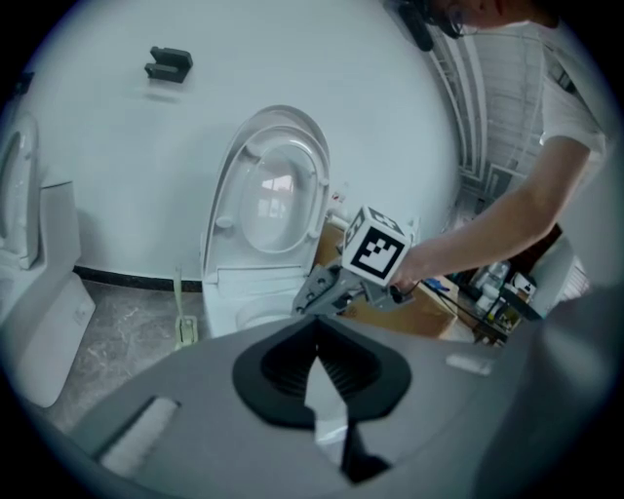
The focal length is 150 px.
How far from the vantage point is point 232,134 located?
49.1cm

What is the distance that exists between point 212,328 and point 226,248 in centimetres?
20.8

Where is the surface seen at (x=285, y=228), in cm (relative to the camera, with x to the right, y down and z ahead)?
(-10.2, -6.2, 52.3)

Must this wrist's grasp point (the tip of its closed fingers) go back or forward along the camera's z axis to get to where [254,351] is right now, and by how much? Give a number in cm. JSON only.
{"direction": "back", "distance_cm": 4.9}

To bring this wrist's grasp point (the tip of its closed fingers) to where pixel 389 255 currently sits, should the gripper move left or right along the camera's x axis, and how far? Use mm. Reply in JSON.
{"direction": "right", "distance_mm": 83}

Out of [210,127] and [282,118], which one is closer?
[282,118]

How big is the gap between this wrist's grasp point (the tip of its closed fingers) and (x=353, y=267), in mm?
78

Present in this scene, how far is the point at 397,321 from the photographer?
13.63 inches

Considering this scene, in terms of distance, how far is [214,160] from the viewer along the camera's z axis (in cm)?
50.5

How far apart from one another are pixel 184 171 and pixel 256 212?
41.3 cm

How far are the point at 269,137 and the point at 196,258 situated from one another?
0.676 metres

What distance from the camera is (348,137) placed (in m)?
0.751

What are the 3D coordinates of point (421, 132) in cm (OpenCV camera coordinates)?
(109.2, -114.9, 106.0)

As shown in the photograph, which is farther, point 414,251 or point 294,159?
point 294,159

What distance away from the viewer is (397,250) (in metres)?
0.162

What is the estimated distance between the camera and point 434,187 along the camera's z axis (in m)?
1.697

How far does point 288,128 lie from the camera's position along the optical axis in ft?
1.092

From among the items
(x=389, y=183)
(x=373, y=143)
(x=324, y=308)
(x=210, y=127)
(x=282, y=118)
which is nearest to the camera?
(x=324, y=308)

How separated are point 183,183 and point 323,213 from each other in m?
0.605

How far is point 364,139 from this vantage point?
0.805 m

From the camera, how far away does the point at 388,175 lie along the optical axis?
1070 millimetres

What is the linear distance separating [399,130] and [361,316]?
137.1 centimetres

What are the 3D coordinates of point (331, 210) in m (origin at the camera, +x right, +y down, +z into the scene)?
(0.096, -0.184, 0.742)

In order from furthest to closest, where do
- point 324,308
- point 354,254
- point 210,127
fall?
point 210,127 > point 324,308 > point 354,254

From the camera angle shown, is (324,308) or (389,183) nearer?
(324,308)

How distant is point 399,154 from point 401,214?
0.639 metres

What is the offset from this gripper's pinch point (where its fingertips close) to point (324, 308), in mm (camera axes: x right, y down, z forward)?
(9, 44, 107)
